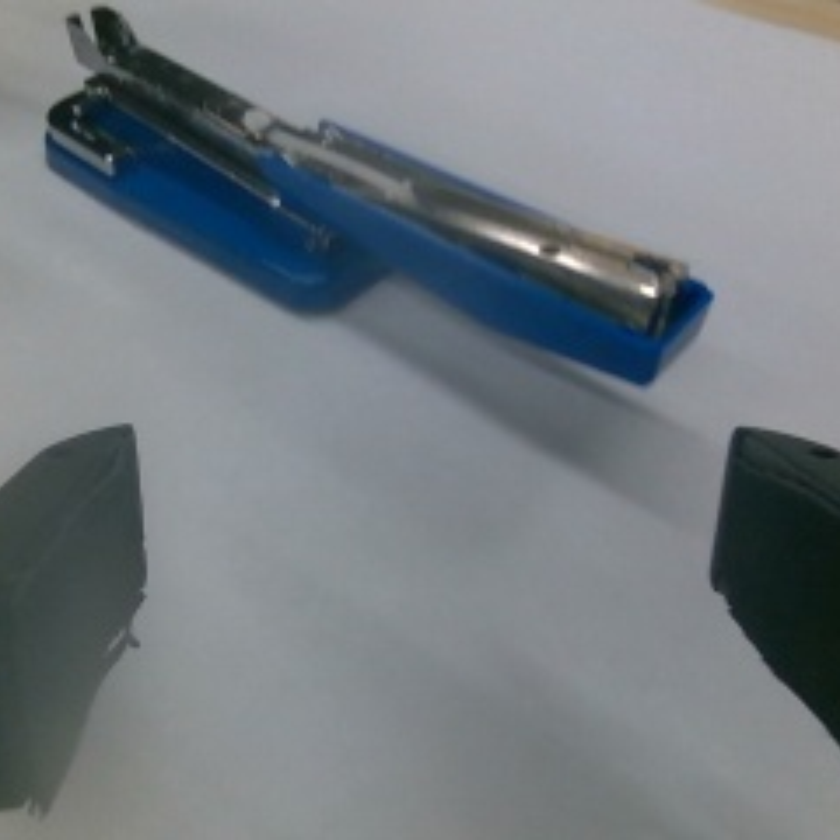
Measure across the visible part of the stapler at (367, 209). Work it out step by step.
True span ≈ 4.4 cm
Endpoints: (323, 310), (394, 150)
Span in the image = √((394 − 323)² + (310 − 150)²) = 175 px
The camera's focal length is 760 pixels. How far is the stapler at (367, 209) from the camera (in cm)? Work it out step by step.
Distance from the camera = focal length × true span ÷ span in the image = 760 × 4.4 ÷ 175 = 19.1 cm
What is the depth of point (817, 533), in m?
0.078
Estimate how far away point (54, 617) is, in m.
0.073
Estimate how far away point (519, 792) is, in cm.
12.4
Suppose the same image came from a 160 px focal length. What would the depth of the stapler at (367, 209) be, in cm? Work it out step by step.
Distance from the camera = focal length × true span ÷ span in the image = 160 × 4.4 ÷ 175 = 4.0 cm
